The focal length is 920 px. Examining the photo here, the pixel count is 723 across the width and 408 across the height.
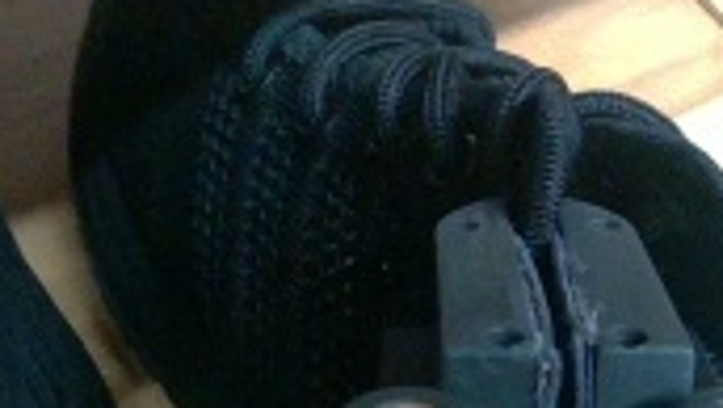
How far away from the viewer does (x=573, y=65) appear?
0.297m

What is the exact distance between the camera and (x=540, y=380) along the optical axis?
0.078 metres

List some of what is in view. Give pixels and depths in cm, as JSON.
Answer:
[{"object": "black knit shoe", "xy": [266, 166], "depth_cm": 15.0}]

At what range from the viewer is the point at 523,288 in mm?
89

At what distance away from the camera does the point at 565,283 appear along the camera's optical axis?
9.1 centimetres

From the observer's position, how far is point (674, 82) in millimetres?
301

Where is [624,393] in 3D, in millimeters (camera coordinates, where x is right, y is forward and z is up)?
(23, 78, -17)

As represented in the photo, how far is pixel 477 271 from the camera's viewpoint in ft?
0.303

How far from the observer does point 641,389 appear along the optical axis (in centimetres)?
7.8

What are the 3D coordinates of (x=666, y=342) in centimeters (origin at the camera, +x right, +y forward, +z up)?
(2.7, 7.8, -1.2)

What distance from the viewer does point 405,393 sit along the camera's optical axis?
7.5cm
